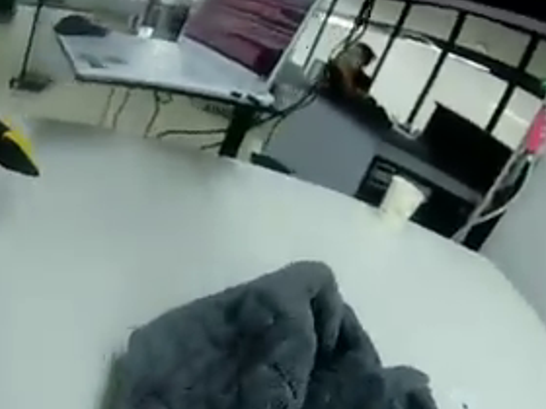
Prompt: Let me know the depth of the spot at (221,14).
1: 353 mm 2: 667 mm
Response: 2

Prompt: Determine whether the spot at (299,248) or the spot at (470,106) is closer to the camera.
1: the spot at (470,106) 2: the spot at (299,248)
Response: 2

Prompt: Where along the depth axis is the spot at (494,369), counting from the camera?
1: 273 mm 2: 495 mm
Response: 2

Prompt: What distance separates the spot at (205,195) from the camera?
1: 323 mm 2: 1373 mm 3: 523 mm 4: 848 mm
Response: 3

